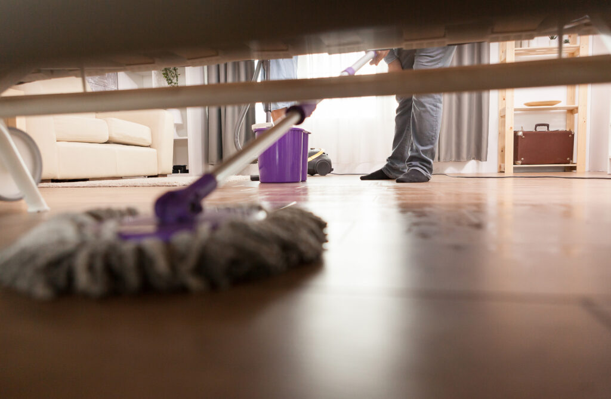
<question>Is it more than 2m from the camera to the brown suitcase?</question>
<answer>Yes.</answer>
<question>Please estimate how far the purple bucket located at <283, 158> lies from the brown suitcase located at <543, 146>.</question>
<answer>2.39m.</answer>
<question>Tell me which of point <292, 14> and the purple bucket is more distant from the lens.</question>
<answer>The purple bucket.</answer>
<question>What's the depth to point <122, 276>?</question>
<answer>0.95m.</answer>
